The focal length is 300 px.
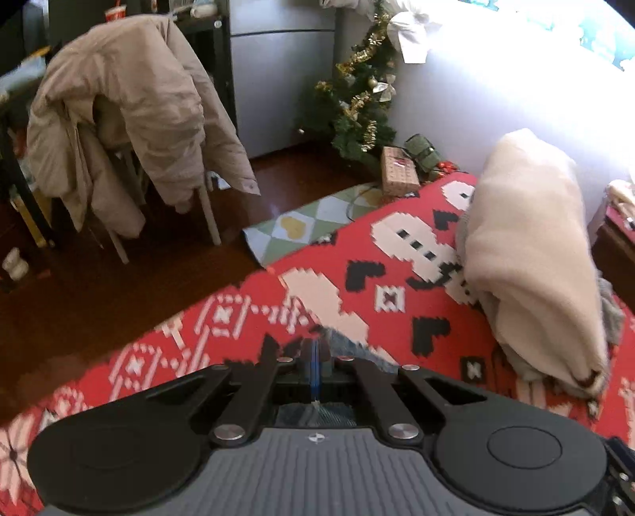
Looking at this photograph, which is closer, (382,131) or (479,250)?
(479,250)

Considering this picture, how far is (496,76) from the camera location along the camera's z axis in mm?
654

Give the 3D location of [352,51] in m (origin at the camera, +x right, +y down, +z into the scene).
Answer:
(0.147, -0.952, 0.980)

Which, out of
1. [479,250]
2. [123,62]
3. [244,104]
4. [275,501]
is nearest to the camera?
[275,501]

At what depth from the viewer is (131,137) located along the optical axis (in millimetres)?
511

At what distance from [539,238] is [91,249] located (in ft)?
4.334

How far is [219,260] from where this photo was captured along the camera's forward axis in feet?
3.020

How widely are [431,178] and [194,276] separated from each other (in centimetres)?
86.3

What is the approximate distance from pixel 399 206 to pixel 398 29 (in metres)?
0.913

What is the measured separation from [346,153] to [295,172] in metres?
0.260

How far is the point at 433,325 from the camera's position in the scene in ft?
0.693

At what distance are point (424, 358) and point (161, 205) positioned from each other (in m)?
1.205

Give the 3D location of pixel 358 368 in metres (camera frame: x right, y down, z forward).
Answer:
(0.014, 0.032, 0.099)

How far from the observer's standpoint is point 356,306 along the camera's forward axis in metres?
0.221

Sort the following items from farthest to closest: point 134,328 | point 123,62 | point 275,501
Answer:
1. point 134,328
2. point 123,62
3. point 275,501

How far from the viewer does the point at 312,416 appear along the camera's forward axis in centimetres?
15.5

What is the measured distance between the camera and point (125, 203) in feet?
2.253

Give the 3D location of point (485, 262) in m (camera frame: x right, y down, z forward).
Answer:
(0.100, -0.009, 0.157)

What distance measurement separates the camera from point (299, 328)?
0.684 ft

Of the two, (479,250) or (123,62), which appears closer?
(479,250)

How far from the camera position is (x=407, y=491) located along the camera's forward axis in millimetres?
41

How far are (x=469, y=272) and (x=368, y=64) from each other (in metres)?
1.102

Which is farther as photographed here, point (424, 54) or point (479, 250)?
point (424, 54)
